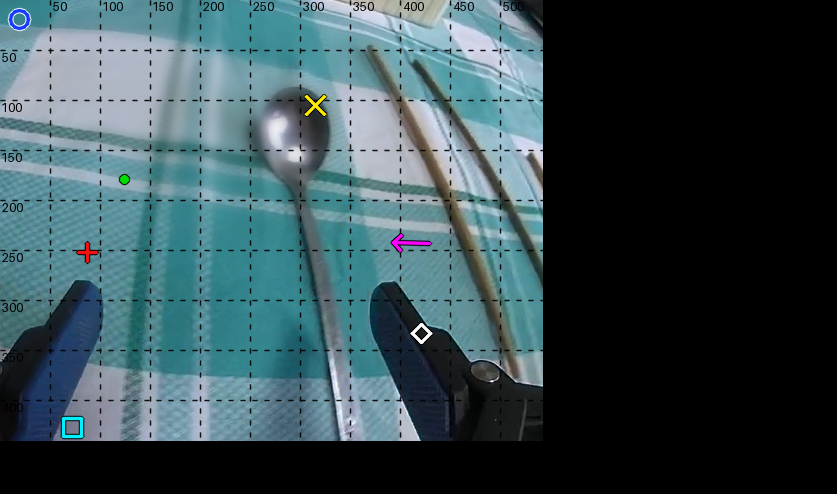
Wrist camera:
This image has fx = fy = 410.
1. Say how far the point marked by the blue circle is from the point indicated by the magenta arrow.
0.239 metres
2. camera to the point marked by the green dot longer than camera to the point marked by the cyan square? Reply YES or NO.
YES
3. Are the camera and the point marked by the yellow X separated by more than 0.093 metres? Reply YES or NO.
YES
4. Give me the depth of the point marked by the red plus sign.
0.137 metres
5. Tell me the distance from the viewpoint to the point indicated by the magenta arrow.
0.189 metres
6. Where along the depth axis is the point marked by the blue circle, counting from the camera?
0.186 metres
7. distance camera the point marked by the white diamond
0.093 metres
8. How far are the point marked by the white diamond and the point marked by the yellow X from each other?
0.123 metres
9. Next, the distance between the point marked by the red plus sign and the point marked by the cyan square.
0.063 metres
